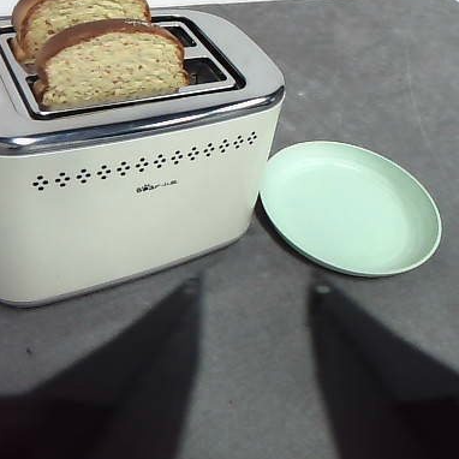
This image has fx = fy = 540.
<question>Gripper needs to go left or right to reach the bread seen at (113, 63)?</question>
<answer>left</answer>
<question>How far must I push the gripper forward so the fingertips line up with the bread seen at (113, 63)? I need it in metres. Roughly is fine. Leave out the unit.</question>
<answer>0.26</answer>
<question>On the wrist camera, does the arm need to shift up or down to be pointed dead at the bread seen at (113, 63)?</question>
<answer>up</answer>
